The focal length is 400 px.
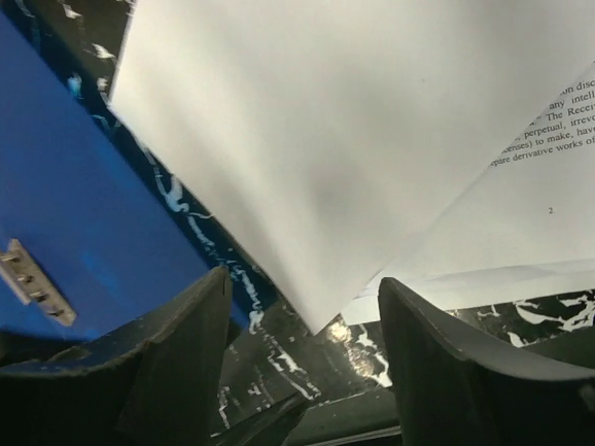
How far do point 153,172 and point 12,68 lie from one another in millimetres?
149

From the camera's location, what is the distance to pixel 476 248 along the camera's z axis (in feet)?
0.645

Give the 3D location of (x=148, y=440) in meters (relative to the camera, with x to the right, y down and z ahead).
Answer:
(-0.028, 0.041, 0.074)

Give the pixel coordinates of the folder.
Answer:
(44, 180)

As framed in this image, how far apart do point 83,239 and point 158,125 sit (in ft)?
0.472

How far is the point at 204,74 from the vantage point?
23.7cm

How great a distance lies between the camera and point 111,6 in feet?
0.829

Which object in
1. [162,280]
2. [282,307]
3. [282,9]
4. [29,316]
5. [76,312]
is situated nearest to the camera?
[282,9]

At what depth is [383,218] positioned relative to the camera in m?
0.214

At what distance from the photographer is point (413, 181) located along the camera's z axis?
201 mm

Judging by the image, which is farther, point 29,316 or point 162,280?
point 29,316

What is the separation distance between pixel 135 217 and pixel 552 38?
0.907 feet

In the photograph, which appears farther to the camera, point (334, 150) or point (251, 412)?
point (251, 412)

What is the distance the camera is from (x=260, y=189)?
0.245 meters

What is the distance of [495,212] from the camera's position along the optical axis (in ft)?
0.615

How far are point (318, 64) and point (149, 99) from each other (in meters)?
0.121

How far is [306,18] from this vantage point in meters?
0.199

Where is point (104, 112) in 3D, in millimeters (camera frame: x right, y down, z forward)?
(-135, -77, 285)
